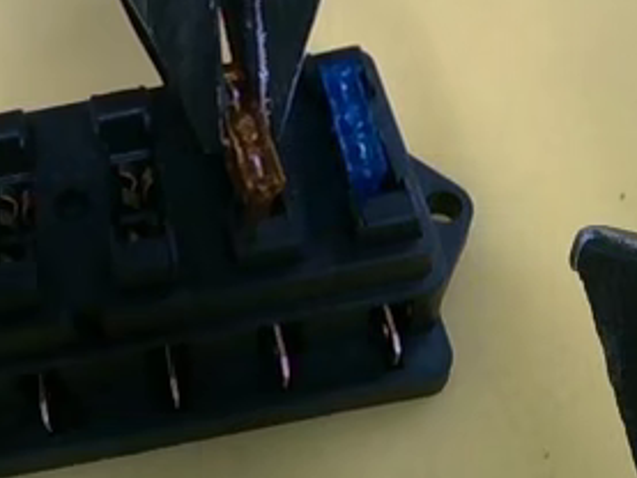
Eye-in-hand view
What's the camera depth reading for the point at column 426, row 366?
Approximately 12.8 cm.
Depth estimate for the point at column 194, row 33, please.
10.9 cm from the camera.
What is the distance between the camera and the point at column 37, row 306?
It's roughly 11.4 cm from the lens.
